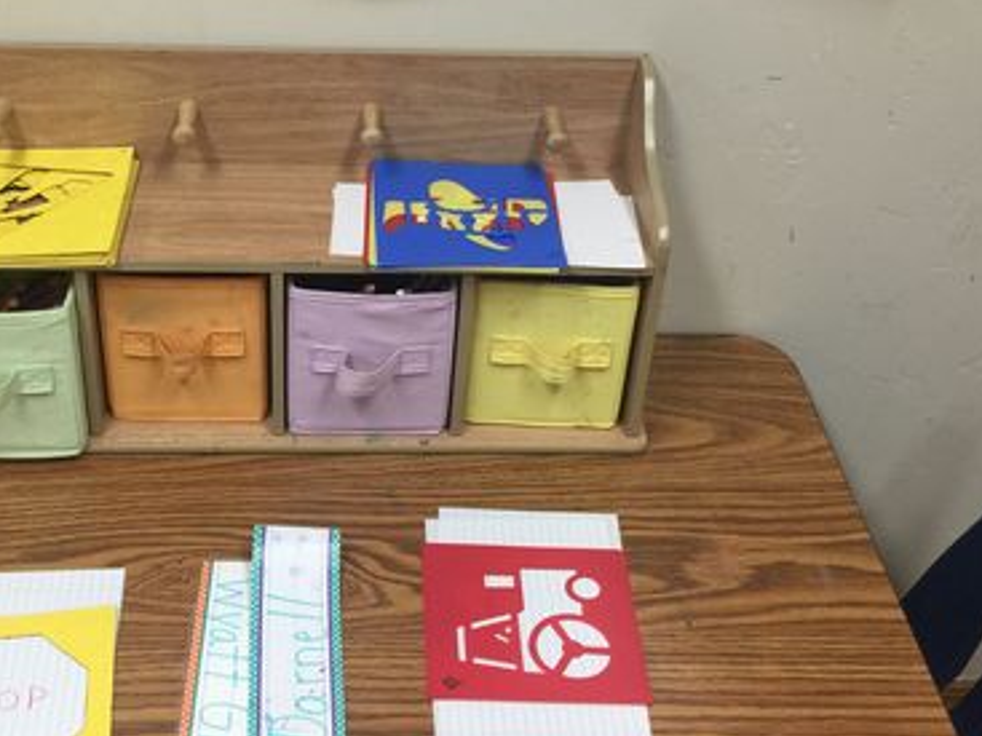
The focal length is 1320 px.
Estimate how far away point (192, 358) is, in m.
1.10
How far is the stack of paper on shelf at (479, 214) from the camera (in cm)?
110.7
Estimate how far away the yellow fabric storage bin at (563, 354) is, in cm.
111.3
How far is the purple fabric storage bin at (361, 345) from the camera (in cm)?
110.0
